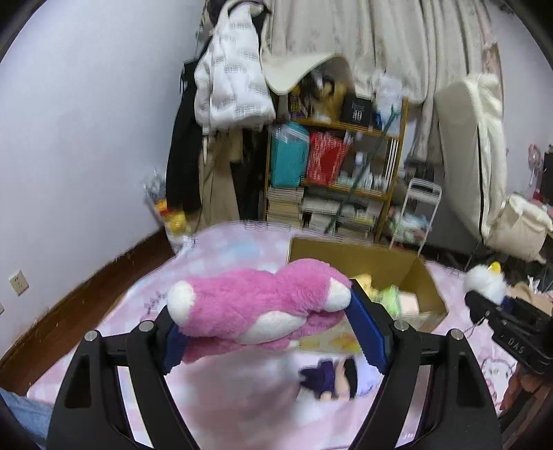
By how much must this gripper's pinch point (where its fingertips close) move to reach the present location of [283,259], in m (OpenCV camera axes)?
(0.023, 0.041, 0.343)

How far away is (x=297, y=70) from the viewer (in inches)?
29.42

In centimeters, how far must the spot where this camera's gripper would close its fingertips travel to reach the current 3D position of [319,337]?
16.4

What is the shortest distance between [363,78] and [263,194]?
3.100 feet

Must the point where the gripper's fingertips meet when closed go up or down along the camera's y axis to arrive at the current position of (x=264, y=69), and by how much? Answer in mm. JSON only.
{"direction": "up", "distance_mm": 723}

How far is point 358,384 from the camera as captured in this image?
0.614 feet

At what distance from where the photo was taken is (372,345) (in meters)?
0.069

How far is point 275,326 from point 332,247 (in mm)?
268

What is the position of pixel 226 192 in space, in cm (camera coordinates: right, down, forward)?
(-25.4, -17.9, 111.5)

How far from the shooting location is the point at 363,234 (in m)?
1.164

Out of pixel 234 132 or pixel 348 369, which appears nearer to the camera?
pixel 348 369

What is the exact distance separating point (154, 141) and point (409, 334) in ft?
4.082

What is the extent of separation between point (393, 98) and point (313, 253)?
3.198 ft

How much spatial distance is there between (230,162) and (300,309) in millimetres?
1080

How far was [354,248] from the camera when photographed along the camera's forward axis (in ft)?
1.095

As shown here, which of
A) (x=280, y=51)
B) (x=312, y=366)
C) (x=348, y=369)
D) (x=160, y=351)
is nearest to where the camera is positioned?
(x=160, y=351)

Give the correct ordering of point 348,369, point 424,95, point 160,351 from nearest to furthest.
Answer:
point 160,351 → point 348,369 → point 424,95

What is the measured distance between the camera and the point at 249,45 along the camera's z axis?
0.696 meters

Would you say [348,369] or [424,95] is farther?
[424,95]

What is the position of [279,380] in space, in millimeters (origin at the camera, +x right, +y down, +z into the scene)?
(8, 206, 231)

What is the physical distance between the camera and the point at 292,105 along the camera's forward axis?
946 mm

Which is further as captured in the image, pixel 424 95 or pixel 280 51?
pixel 280 51

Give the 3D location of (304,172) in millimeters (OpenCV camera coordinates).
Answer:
(160, -275, 1082)

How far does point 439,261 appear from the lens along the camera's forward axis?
118.3 cm

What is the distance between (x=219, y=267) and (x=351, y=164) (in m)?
0.980

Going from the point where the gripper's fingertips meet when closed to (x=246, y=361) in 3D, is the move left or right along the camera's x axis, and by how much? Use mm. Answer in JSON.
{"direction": "left", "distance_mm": 37}

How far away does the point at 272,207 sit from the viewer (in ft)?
3.877
